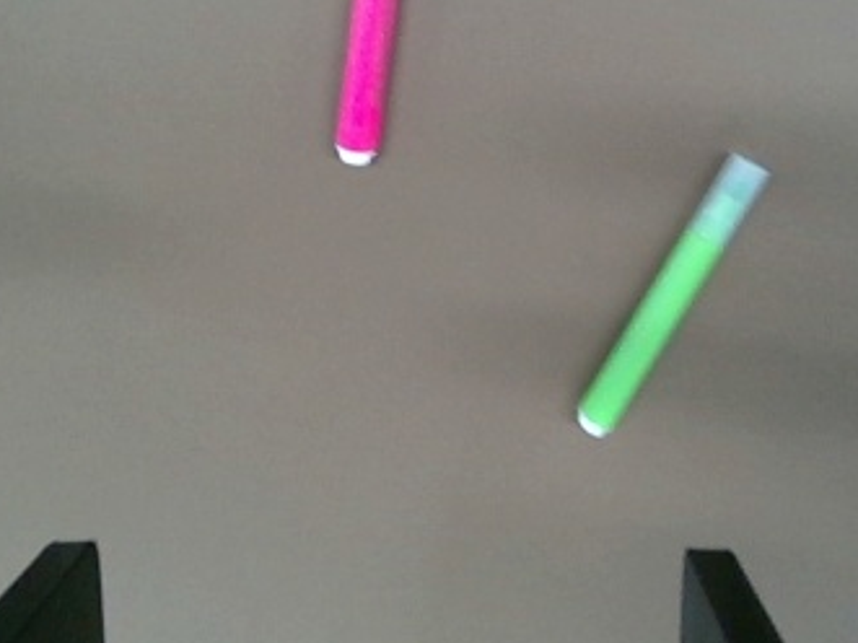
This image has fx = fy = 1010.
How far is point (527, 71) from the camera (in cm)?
39.0
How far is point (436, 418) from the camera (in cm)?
43.7
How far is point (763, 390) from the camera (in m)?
0.43
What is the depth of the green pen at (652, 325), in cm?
42.5
